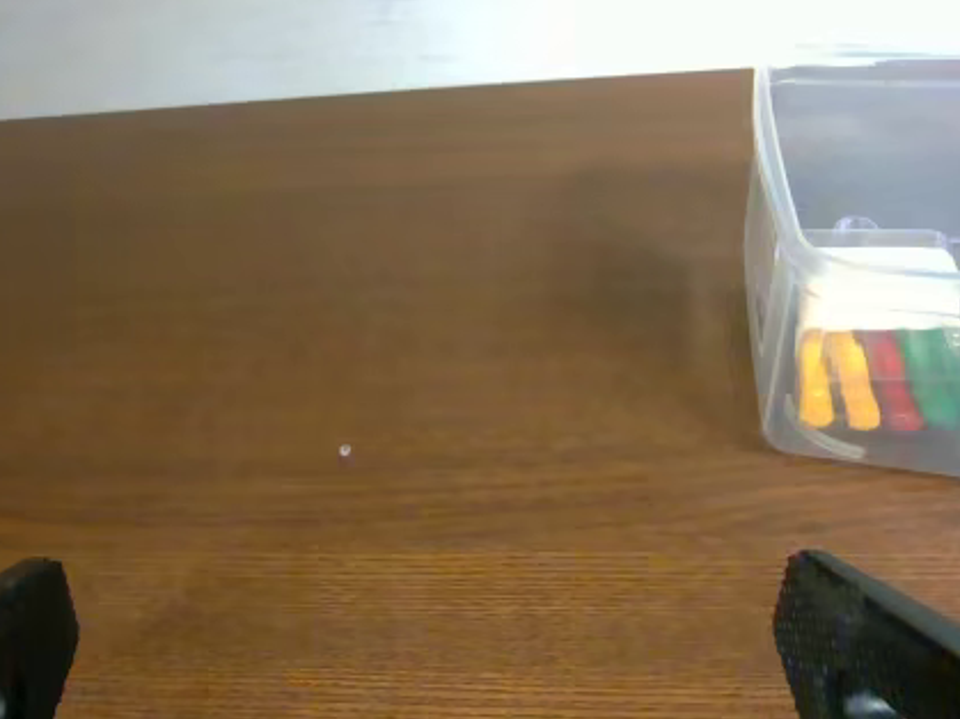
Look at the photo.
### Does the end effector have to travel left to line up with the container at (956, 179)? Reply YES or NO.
NO.

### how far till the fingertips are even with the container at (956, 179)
11.4 inches.

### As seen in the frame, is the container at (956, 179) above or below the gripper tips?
Above.

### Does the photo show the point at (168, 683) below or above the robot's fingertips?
Below.

